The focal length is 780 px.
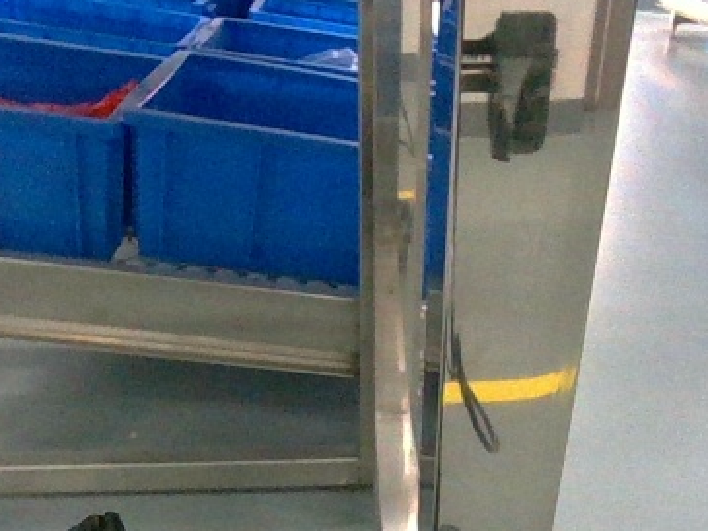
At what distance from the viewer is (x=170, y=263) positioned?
91.8cm

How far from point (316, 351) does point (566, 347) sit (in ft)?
2.347

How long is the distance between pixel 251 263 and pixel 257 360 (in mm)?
115

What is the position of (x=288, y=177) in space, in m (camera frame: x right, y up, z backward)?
(-0.072, 0.094, -0.879)

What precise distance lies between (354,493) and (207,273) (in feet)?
1.117

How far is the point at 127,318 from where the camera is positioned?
2.923 feet

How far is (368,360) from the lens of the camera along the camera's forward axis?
79.9 cm

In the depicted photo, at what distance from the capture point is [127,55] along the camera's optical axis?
1.123 meters

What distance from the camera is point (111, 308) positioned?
2.901 feet

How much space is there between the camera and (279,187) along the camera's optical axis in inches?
34.85

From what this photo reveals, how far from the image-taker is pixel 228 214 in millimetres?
896

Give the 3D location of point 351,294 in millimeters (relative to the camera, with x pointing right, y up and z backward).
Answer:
(-4, -35, -896)

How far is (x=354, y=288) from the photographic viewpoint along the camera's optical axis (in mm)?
925

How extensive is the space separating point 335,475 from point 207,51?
634 mm

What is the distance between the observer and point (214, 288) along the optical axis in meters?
0.876

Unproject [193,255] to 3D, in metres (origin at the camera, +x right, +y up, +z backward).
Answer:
(-0.187, 0.010, -0.917)

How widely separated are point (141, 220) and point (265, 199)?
0.143 m
